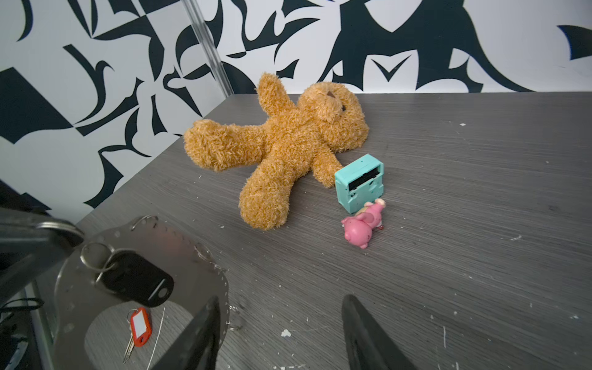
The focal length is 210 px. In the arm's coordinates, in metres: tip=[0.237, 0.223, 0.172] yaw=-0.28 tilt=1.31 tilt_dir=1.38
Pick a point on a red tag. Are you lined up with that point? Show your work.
Red tag: pixel (140, 326)
Where the gripper would land, going straight down: (333, 369)
Error right in the image ≈ -0.248 m
Error up in the image ≈ 0.052 m
Image right, in the arm's axes = (cos(yaw), sin(yaw)) = (cos(-0.28), sin(-0.28)) = (0.961, -0.276)
Image up, in the arm's axes = (-sin(yaw), cos(yaw)) = (0.276, 0.961)
Move = error right × image right + error up × image up = -0.248 × (0.961, -0.276) + 0.052 × (0.276, 0.961) = (-0.224, 0.118) m
Target = tip + move = (0.237, 0.223) + (-0.224, 0.118) = (0.013, 0.341) m
Distance to move = √((-0.224)² + 0.118²) = 0.253 m
Lined up (within 0.02 m)? 0.253 ≥ 0.02, so no
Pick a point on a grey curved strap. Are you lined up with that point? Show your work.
Grey curved strap: pixel (179, 256)
Where the gripper would land, going straight down: (333, 369)
Error right in the image ≈ -0.088 m
Error up in the image ≈ 0.050 m
Image right, in the arm's axes = (cos(yaw), sin(yaw)) = (cos(-0.28), sin(-0.28)) = (0.961, -0.276)
Image up, in the arm's axes = (-sin(yaw), cos(yaw)) = (0.276, 0.961)
Move = error right × image right + error up × image up = -0.088 × (0.961, -0.276) + 0.050 × (0.276, 0.961) = (-0.071, 0.072) m
Target = tip + move = (0.237, 0.223) + (-0.071, 0.072) = (0.166, 0.295) m
Distance to move = √((-0.071)² + 0.072²) = 0.101 m
Lined up (within 0.02 m)? 0.101 ≥ 0.02, so no
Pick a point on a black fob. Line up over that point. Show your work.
Black fob: pixel (137, 284)
Where the gripper would land, going straight down: (333, 369)
Error right in the image ≈ -0.100 m
Error up in the image ≈ 0.025 m
Image right, in the arm's axes = (cos(yaw), sin(yaw)) = (cos(-0.28), sin(-0.28)) = (0.961, -0.276)
Image up, in the arm's axes = (-sin(yaw), cos(yaw)) = (0.276, 0.961)
Move = error right × image right + error up × image up = -0.100 × (0.961, -0.276) + 0.025 × (0.276, 0.961) = (-0.089, 0.052) m
Target = tip + move = (0.237, 0.223) + (-0.089, 0.052) = (0.148, 0.275) m
Distance to move = √((-0.089)² + 0.052²) = 0.103 m
Already lined up (within 0.02 m)? 0.103 ≥ 0.02, so no
